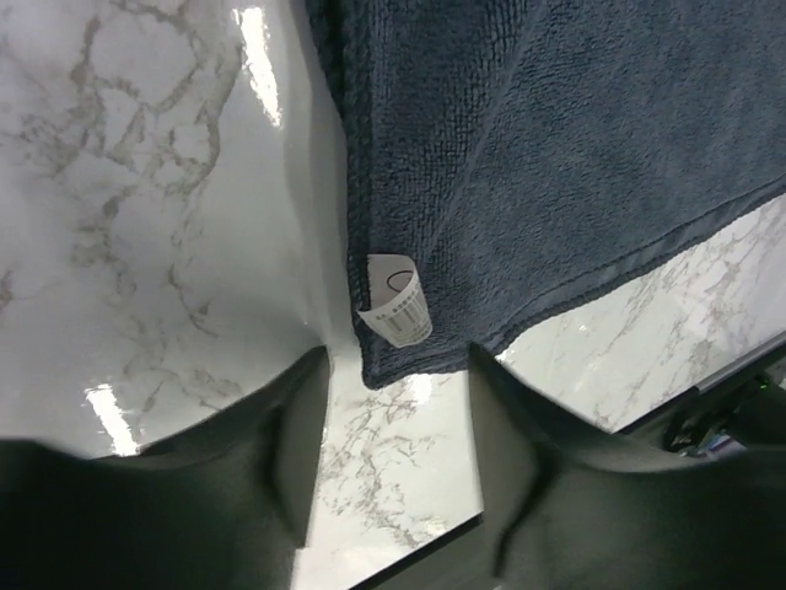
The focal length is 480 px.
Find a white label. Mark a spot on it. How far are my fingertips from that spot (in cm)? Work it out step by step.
Where the fingertips would meet: at (394, 357), depth ≈ 14.9 cm
White label: at (397, 316), depth ≈ 13.3 cm
Ahead = object depth − fingertip depth = 13.3 − 14.9 = -1.6 cm
Right of the fingertips ≈ 0.1 cm
Down from the fingertips ≈ -1.3 cm
Total distance = √(ahead² + right² + down²) = √((-1.6)² + 0.1² + (-1.3)²) = 2.1 cm
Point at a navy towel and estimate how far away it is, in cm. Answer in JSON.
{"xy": [544, 148], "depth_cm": 14.5}
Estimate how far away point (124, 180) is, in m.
0.097
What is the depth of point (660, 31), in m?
0.142
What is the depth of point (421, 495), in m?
0.239
